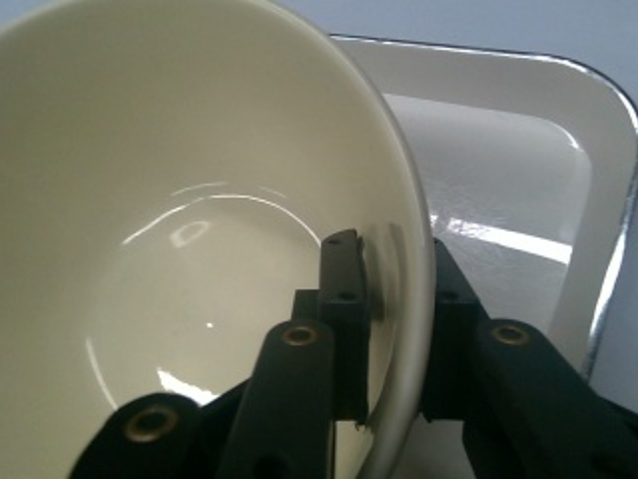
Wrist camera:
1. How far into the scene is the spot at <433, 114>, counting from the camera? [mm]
It's roughly 146 millimeters from the lens.
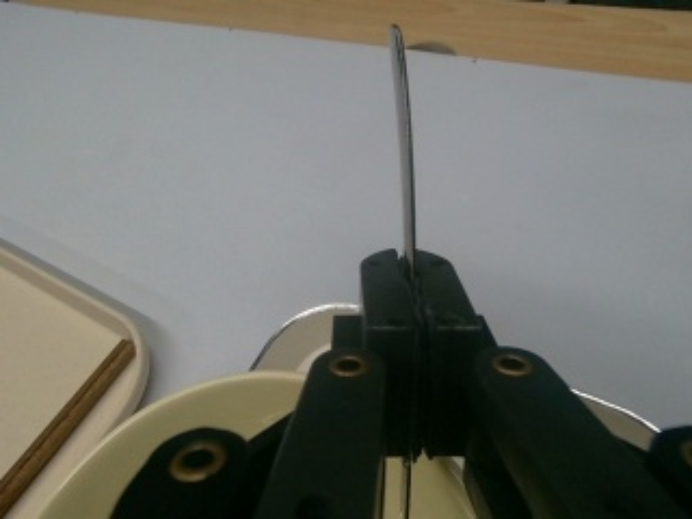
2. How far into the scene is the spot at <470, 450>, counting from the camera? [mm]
It's roughly 75 millimeters from the lens.
